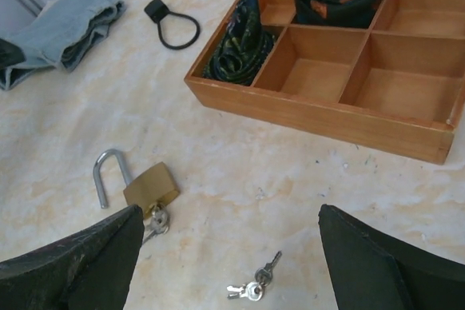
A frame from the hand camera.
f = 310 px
Rotate this picture by 180°. Which side is the thin silver key near 263,275 on relative to the brass padlock near 155,187, right or left?
=> Left
Quick one: tapping the brass padlock near 155,187 to move it nearer the thin silver key near 263,275. right or left side, as seen in the image?
=> Left
